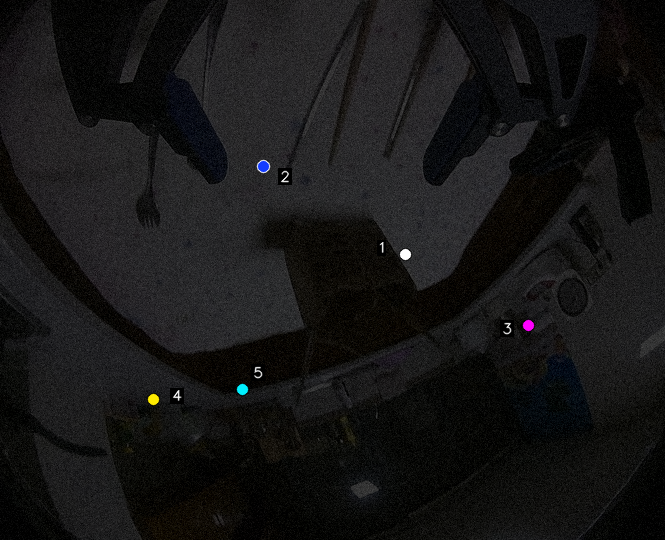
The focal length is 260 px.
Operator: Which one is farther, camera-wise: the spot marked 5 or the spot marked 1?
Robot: The spot marked 5.
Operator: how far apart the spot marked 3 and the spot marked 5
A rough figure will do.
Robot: Around 1958 millimetres.
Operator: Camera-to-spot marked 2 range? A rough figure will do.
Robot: Around 259 millimetres.
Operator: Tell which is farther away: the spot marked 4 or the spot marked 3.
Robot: The spot marked 3.
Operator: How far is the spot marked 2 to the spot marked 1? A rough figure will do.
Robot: Around 370 millimetres.
